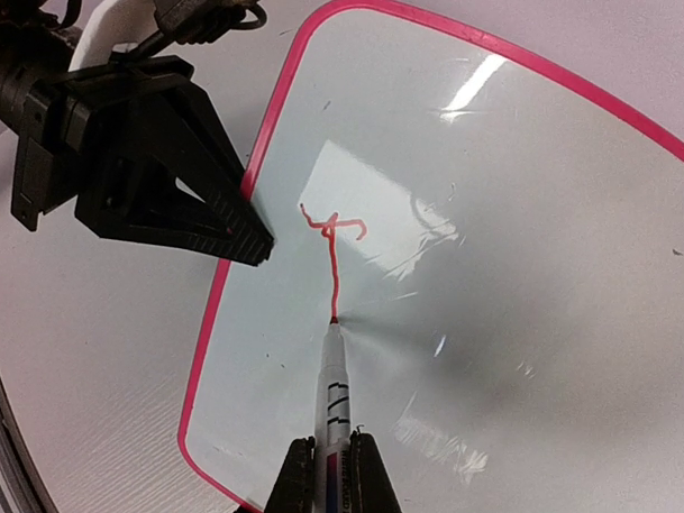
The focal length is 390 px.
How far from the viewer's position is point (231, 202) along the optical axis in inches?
5.97

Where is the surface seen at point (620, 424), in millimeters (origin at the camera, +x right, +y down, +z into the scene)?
(126, 76, 132)

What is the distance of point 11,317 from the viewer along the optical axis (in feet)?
0.924

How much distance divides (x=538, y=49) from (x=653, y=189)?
456 mm

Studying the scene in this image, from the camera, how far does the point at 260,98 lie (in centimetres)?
43.3

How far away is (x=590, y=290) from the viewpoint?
130 mm

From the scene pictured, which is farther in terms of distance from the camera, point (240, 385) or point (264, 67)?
point (264, 67)

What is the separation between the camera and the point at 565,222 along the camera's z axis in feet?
0.422

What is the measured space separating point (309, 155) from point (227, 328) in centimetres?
9.5

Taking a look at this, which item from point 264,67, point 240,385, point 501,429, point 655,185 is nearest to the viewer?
point 655,185

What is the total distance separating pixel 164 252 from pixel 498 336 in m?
0.288

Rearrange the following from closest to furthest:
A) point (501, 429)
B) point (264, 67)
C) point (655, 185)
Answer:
point (655, 185)
point (501, 429)
point (264, 67)

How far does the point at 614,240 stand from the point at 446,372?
0.088 m

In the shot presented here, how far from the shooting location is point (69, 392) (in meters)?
0.255

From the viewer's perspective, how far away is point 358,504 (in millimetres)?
66

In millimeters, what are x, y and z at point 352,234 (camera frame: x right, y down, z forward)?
(4, -9, 155)

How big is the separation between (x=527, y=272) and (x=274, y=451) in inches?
6.32

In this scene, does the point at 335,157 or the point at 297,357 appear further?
the point at 297,357

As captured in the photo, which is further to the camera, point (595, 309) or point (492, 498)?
point (492, 498)

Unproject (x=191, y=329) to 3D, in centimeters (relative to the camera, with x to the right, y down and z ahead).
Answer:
(-12.1, 5.9, 29.1)

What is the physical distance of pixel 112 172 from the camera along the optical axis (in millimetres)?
140

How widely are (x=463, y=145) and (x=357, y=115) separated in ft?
0.138

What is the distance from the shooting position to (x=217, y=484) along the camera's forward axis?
8.61 inches
